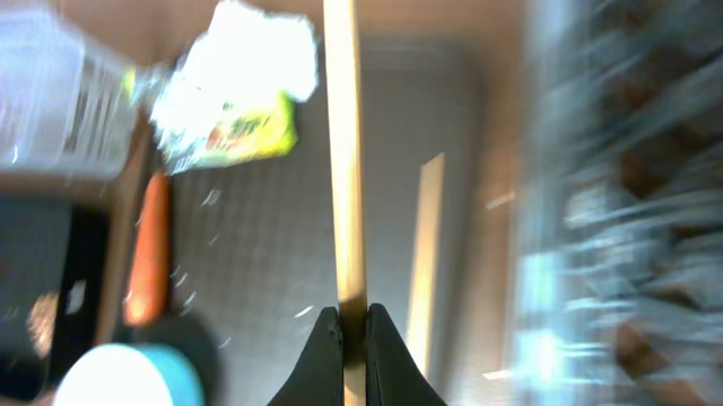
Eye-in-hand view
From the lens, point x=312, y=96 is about 32 cm away.
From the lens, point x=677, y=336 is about 22 cm away.
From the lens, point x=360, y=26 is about 31 cm away.
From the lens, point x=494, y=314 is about 25 cm away.
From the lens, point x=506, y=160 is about 26 cm away.
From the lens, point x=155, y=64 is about 38 cm away.
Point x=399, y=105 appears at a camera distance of 29 cm.
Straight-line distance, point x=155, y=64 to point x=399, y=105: 27 cm.
